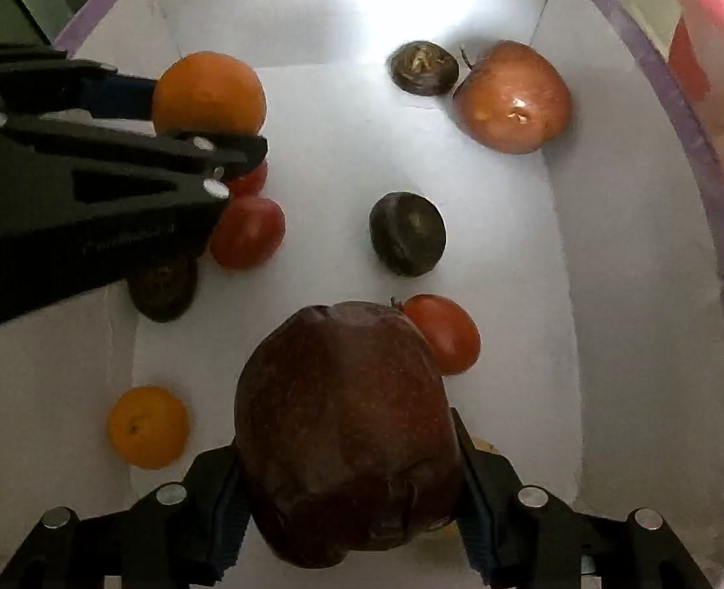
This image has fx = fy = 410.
Q1. How far back from the lens is the dark brown round fruit at pixel (422, 66)? Use a full sentence.
A1. The z-distance from the camera to the dark brown round fruit at pixel (422, 66) is 23.1 centimetres.

Q2. Any idea how far the small orange at pixel (146, 428) is from the tomato at pixel (445, 332)? Use a full sentence.
A2. Going straight from the small orange at pixel (146, 428) to the tomato at pixel (445, 332) covers 14.5 centimetres.

Q3. How far is the box at pixel (672, 250) away from the dark red apple at pixel (343, 434)? Use a full sentence.
A3. The vector from the box at pixel (672, 250) to the dark red apple at pixel (343, 434) has a length of 14.9 centimetres.

Q4. which is deeper the small orange at pixel (146, 428) or the spot at pixel (427, 421)
Use a full sentence.
A4. Given the small orange at pixel (146, 428) and the spot at pixel (427, 421), the farther one from the lens is the small orange at pixel (146, 428).

